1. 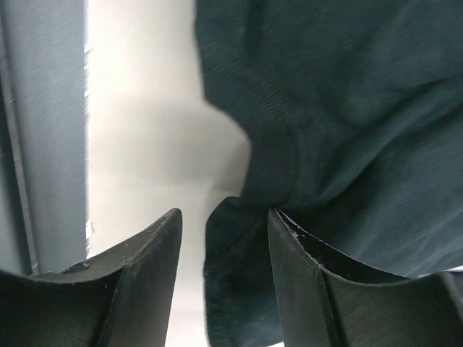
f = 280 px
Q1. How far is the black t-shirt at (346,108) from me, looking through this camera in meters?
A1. Roughly 0.13 m from the viewpoint.

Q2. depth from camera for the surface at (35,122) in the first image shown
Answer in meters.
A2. That's 0.14 m.

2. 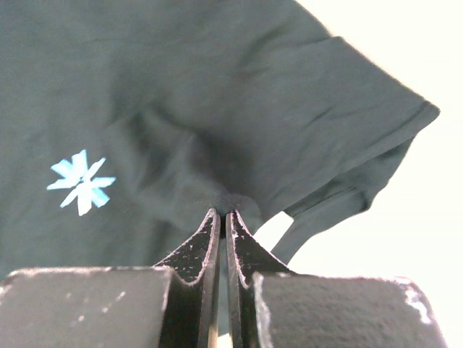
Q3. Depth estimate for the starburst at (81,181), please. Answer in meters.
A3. Approximately 0.25 m.

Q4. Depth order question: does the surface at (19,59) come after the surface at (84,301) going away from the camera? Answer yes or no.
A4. yes

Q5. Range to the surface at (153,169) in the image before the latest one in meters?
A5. Somewhere near 0.16 m.

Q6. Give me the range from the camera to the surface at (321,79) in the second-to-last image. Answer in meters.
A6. 0.13 m.

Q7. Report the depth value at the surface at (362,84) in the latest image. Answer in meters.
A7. Its depth is about 0.23 m.

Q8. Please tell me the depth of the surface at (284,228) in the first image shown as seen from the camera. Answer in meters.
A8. Looks like 0.11 m.

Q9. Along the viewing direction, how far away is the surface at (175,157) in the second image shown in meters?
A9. Estimated at 0.24 m.

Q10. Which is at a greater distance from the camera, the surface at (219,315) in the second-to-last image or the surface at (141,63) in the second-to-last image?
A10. The surface at (219,315) in the second-to-last image is the farther one.

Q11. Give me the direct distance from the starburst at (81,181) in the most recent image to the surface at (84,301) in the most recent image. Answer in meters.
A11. Straight line: 0.25 m.

